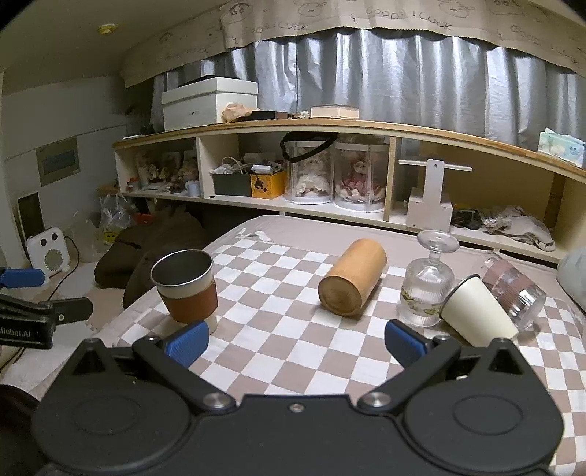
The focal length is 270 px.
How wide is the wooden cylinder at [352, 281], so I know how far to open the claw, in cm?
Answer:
Approximately 6.6 centimeters
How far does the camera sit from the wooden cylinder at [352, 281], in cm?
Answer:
Approximately 34.8 centimeters
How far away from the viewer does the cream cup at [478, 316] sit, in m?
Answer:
Approximately 0.282 meters
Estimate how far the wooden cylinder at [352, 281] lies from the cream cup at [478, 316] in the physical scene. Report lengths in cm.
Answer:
Approximately 17.4 centimeters
